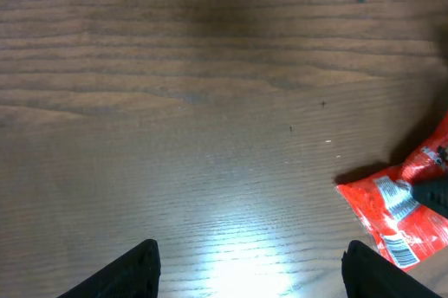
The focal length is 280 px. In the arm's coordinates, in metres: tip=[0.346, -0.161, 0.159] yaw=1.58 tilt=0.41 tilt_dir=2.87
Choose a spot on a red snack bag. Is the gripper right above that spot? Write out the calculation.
Red snack bag: pixel (410, 232)
Spot straight below the gripper: (226, 180)
Gap right in the image ≈ 0.164 m
Gap up in the image ≈ -0.044 m
Image right, in the arm's axes = (cos(yaw), sin(yaw)) = (cos(1.58), sin(1.58)) = (-0.009, 1.000)
Image up, in the arm's axes = (-sin(yaw), cos(yaw)) = (-1.000, -0.009)
Move = gap right * image right + gap up * image up = 0.164 * (-0.009, 1.000) + (-0.044) * (-1.000, -0.009) = (0.043, 0.164) m
Target = tip + move = (0.346, -0.161) + (0.043, 0.164) = (0.389, 0.003) m
Distance to move = sqrt(0.043^2 + 0.164^2) = 0.170 m
Lined up (within 0.02 m)? 0.170 >= 0.02, so no
